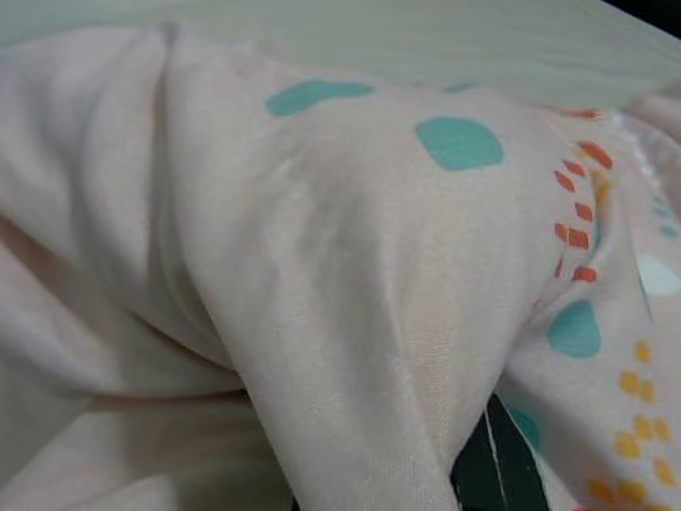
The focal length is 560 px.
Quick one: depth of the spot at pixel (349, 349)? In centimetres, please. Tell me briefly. The spot at pixel (349, 349) has a depth from the camera of 6.5 cm.
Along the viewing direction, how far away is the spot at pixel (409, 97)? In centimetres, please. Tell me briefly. The depth of the spot at pixel (409, 97) is 9.7 cm.
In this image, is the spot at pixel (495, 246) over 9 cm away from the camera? no
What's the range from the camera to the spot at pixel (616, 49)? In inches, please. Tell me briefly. The z-distance from the camera to the spot at pixel (616, 49) is 32.8 in.
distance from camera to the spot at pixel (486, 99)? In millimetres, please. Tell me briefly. The distance between the lens and the spot at pixel (486, 99) is 100 mm.
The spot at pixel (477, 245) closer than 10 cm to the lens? yes
